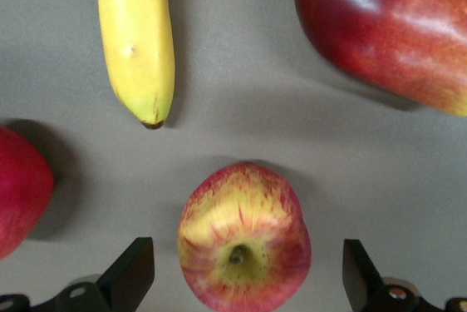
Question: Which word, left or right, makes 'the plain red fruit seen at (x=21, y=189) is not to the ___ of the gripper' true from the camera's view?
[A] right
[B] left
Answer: A

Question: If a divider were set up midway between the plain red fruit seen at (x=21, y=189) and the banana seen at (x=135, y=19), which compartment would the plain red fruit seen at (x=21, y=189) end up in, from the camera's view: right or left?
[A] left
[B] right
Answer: A

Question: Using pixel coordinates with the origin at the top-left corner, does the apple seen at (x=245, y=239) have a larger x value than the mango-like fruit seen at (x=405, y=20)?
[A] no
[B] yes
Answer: A

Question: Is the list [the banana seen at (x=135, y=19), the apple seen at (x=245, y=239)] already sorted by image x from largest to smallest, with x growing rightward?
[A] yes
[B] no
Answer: B

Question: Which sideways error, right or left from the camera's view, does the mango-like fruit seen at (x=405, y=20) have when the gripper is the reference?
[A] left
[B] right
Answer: B

